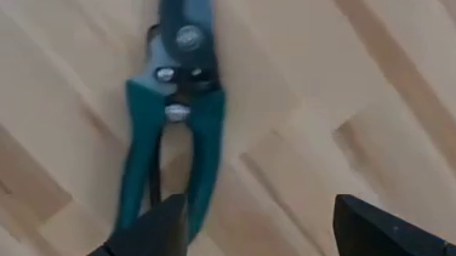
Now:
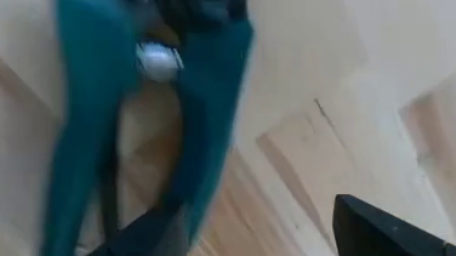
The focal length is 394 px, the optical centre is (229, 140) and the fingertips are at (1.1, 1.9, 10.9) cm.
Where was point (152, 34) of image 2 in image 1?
[174, 99]
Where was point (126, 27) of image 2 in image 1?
[161, 95]
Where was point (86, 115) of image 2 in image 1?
[140, 145]
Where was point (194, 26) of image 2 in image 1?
[194, 93]
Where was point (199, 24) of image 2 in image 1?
[196, 93]
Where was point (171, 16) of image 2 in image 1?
[182, 89]
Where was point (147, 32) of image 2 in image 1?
[172, 98]
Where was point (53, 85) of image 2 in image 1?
[125, 129]
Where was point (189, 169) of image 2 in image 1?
[199, 173]
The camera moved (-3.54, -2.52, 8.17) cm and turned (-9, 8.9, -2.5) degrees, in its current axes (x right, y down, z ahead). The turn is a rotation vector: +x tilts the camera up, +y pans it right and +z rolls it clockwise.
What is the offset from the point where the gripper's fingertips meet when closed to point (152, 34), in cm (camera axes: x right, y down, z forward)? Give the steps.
Match in image 1: (174, 99)
Lens distortion: small
Without the rotation = (174, 99) rotated by (9, -8.9, 2.5) degrees = (110, 28)
Parallax in x = 110 - 152 = -42 px
Pixels from centre = 110 - 229 = -119 px
Depth = (focal length × move right - pixels from centre × move ahead) / parallax = (394 × (-3.54) - (-119) × 8.17) / (-42) = (-1394.76 - (-972.23)) / (-42) = -422.53 / (-42) = 10.1 cm
Right of the camera = (x - centre x) × depth / focal length = (152 - 229) × 10.1 / 394 = -2.0 cm
Down from the camera = (y - centre y) × depth / focal length = (34 - 140) × 10.1 / 394 = -2.7 cm
From the fingertips = (right, down, depth) - fingertips = (-2.0, -2.7, 10.1) - (1.1, 1.9, 10.9) = (-3.1, -4.6, -0.8) cm
Between the fingers? no
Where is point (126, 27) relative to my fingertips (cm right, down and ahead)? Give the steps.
Match in image 1: (161, 95)
Lens distortion: small
Without the rotation = (161, 95) rotated by (9, -8.9, 2.5) degrees = (96, 23)
Parallax in x = 96 - 126 = -30 px
Pixels from centre = 96 - 229 = -133 px
Depth = (focal length × move right - pixels from centre × move ahead) / parallax = (394 × (-3.54) - (-133) × 8.17) / (-30) = (-1394.76 - (-1086.61)) / (-30) = -308.15 / (-30) = 10.3 cm
Right of the camera = (x - centre x) × depth / focal length = (126 - 229) × 10.3 / 394 = -2.7 cm
Down from the camera = (y - centre y) × depth / focal length = (27 - 140) × 10.3 / 394 = -3.0 cm
From the fingertips = (right, down, depth) - fingertips = (-2.7, -3.0, 10.3) - (1.1, 1.9, 10.9) = (-3.8, -4.9, -0.6) cm
Between the fingers? no
